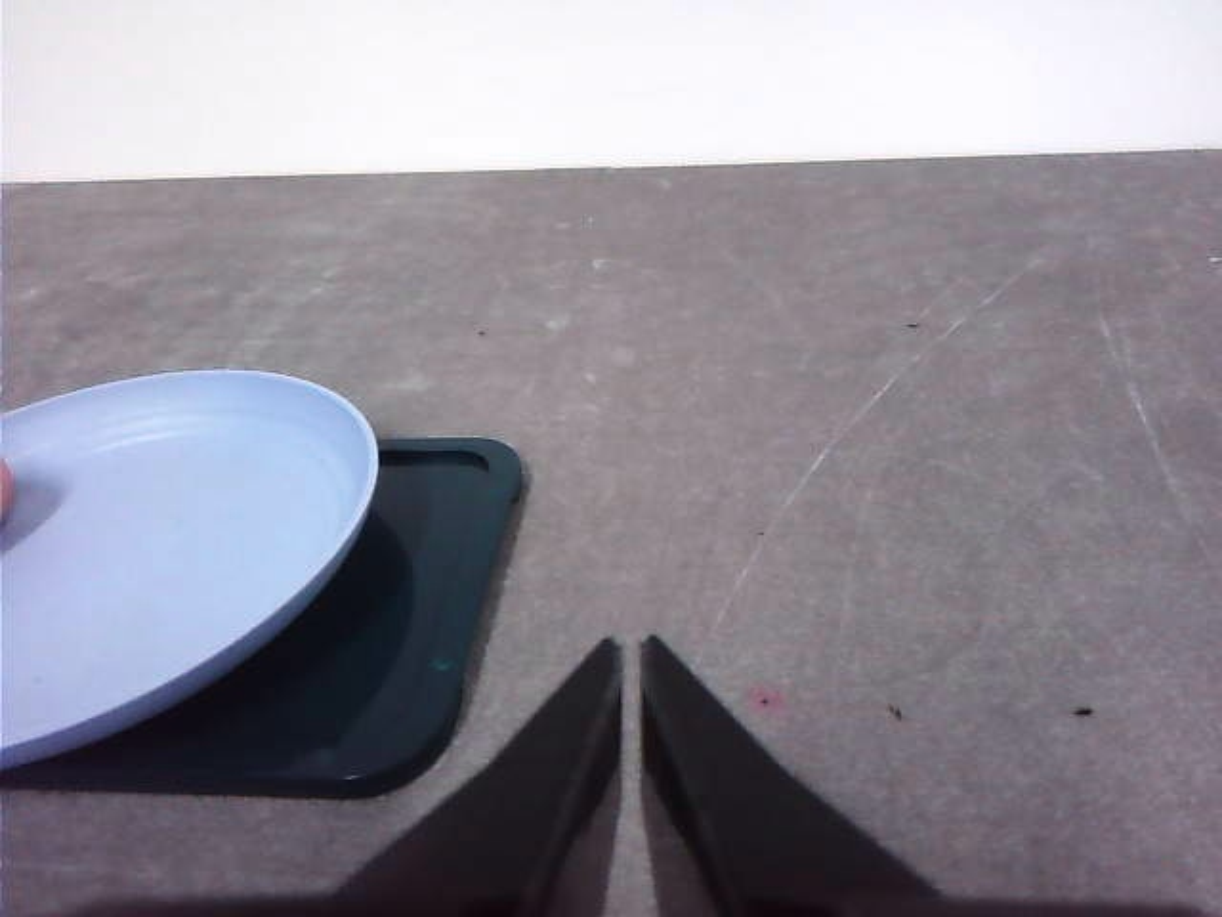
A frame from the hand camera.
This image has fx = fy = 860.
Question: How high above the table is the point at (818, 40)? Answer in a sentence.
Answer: It's 87mm up.

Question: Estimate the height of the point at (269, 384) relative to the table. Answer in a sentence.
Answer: Its height is 30mm.

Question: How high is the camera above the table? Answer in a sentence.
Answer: It's 206mm up.

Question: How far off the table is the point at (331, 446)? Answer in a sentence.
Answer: It's 21mm up.

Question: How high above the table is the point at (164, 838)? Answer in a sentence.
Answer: It's 0mm up.

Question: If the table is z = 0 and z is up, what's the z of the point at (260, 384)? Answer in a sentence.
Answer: It's 30mm up.

